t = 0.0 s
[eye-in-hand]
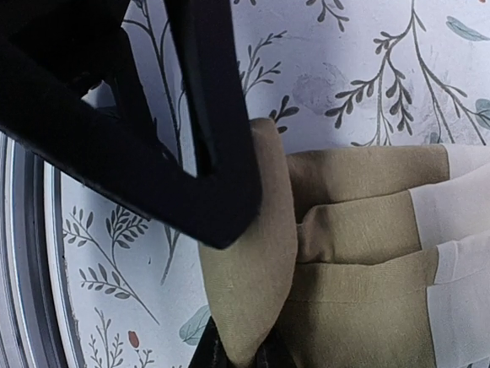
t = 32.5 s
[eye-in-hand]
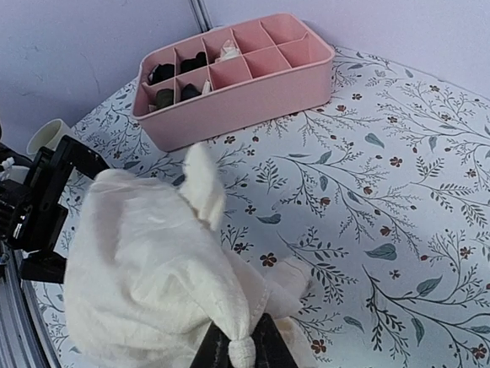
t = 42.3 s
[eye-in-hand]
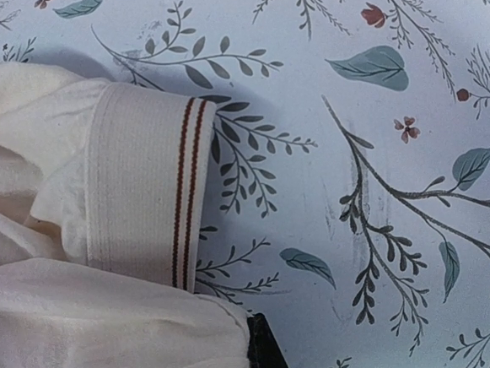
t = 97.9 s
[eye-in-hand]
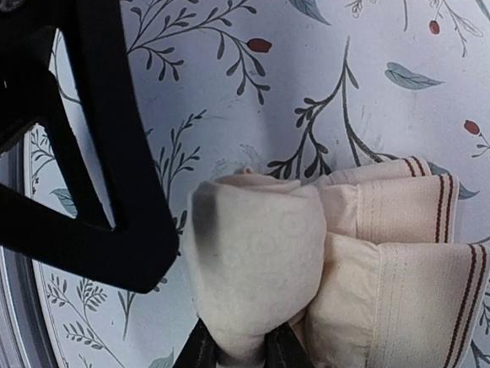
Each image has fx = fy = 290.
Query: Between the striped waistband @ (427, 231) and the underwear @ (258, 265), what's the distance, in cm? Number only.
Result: 6.3
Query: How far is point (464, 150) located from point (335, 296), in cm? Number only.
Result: 8.0
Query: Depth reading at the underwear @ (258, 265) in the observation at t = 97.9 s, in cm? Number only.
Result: 7.0
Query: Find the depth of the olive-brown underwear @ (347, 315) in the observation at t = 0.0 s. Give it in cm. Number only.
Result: 8.7
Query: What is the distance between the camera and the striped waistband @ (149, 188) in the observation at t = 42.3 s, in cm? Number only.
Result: 8.1
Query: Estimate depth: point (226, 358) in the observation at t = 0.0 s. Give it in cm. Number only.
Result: 7.1
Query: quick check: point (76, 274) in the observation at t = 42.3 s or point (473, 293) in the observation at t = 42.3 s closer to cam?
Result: point (76, 274) in the observation at t = 42.3 s
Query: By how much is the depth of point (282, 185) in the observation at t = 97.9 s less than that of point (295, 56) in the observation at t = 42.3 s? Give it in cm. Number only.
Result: 2.3
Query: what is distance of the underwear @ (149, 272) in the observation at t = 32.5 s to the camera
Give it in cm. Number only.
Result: 9.8
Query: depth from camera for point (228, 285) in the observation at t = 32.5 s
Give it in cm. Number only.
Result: 8.5
